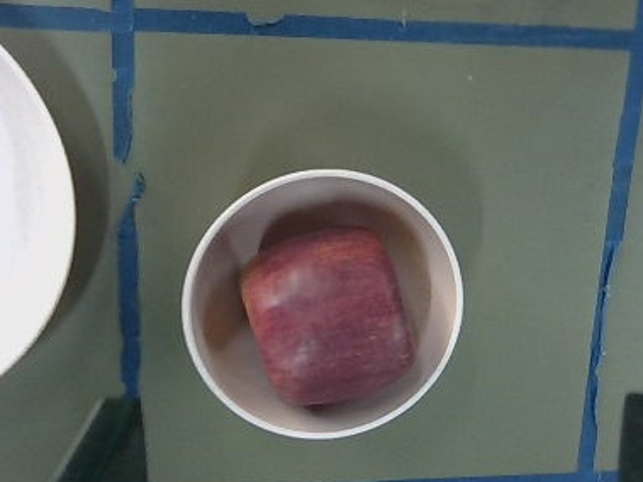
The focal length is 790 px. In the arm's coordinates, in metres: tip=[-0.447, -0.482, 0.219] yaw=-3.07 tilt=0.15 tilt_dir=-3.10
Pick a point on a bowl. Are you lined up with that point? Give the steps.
Bowl: pixel (321, 197)
Where the gripper would land: (287, 216)
Error right in the image ~ 0.016 m
Error up in the image ~ 0.009 m
Image right, in the arm's axes = (cos(yaw), sin(yaw)) = (cos(-3.07), sin(-3.07)) = (-0.997, -0.072)
Image up, in the arm's axes = (-sin(yaw), cos(yaw)) = (0.072, -0.997)
Move = error right * image right + error up * image up = 0.016 * (-0.997, -0.072) + 0.009 * (0.072, -0.997) = (-0.015, -0.010) m
Target = tip + move = (-0.447, -0.482) + (-0.015, -0.010) = (-0.462, -0.492) m
Distance to move = sqrt((-0.015)**2 + (-0.010)**2) = 0.018 m
Lined up (within 0.02 m)? 0.018 < 0.02, so yes
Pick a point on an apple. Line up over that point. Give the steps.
Apple: pixel (321, 299)
Where the gripper would land: (287, 216)
Error right in the image ~ 0.008 m
Error up in the image ~ -0.024 m
Image right, in the arm's axes = (cos(yaw), sin(yaw)) = (cos(-3.07), sin(-3.07)) = (-0.997, -0.072)
Image up, in the arm's axes = (-sin(yaw), cos(yaw)) = (0.072, -0.997)
Move = error right * image right + error up * image up = 0.008 * (-0.997, -0.072) + (-0.024) * (0.072, -0.997) = (-0.010, 0.023) m
Target = tip + move = (-0.447, -0.482) + (-0.010, 0.023) = (-0.457, -0.459) m
Distance to move = sqrt((-0.010)**2 + 0.023**2) = 0.025 m
Lined up before the move (within 0.02 m)? 0.025 >= 0.02, so no
